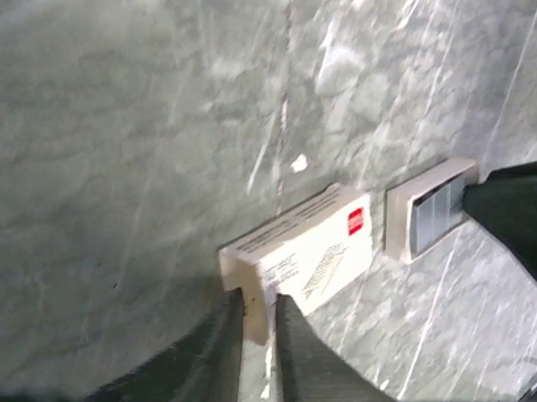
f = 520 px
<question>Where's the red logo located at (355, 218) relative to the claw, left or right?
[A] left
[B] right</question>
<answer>[B] right</answer>
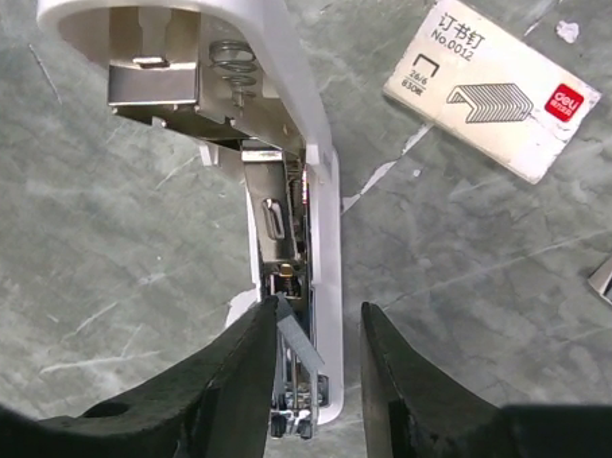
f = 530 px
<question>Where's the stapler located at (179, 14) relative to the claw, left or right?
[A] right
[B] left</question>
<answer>[B] left</answer>
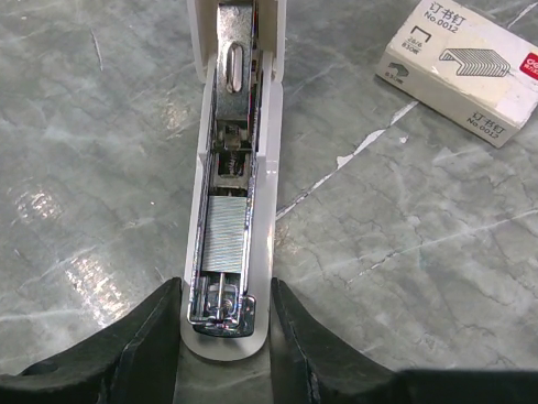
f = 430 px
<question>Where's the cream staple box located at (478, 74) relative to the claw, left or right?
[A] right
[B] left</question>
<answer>[A] right</answer>
